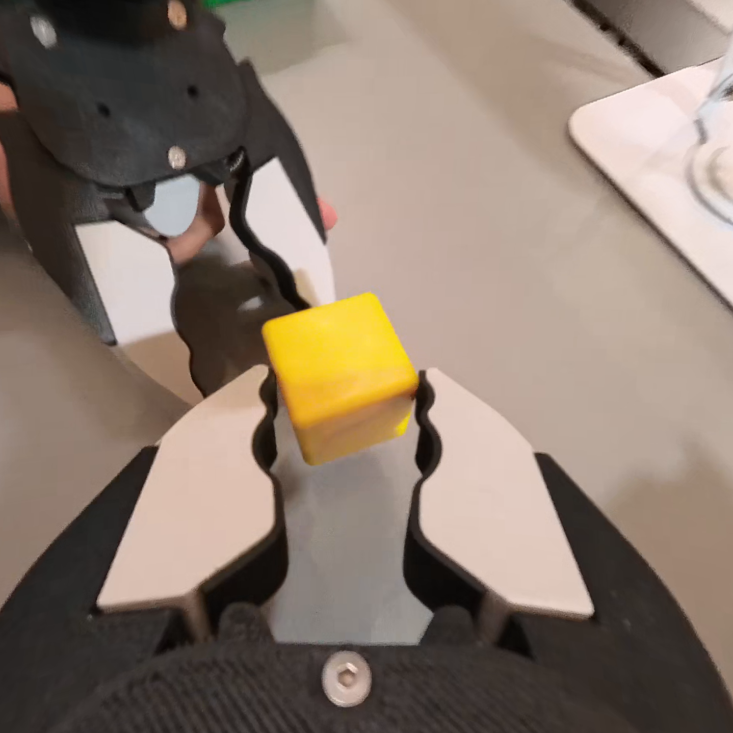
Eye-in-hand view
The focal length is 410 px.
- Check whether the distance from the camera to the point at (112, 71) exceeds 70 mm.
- Yes.
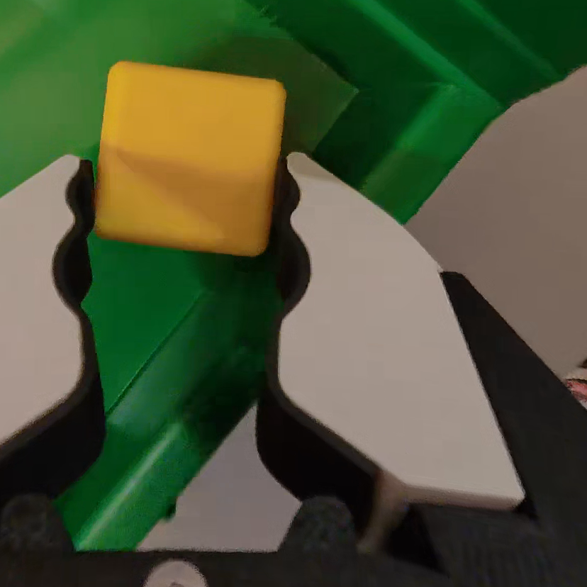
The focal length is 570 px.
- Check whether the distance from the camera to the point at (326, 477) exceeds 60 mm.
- Yes.
